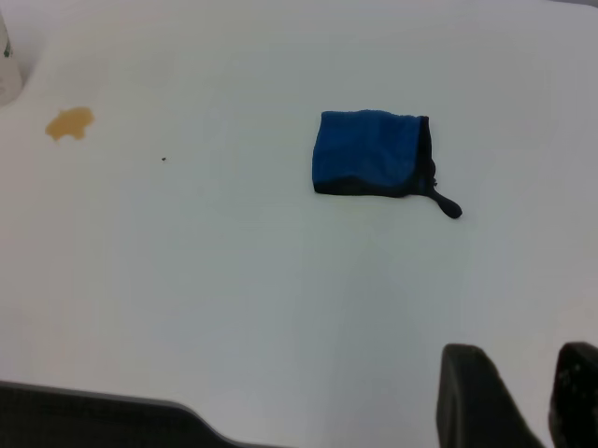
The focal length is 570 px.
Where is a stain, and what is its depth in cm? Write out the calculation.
Position in the image: (71, 121)
Endpoints: (48, 124), (91, 123)
Size in the image = √((91 - 48)² + (124 - 123)²) = 43 px
True size ≈ 4.5 cm
Distance from the camera = focal length · true size / size in the image = 570 · 4.5 / 43 = 59.7 cm
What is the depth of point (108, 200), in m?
0.57
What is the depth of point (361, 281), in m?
0.52
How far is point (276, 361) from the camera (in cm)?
48.3
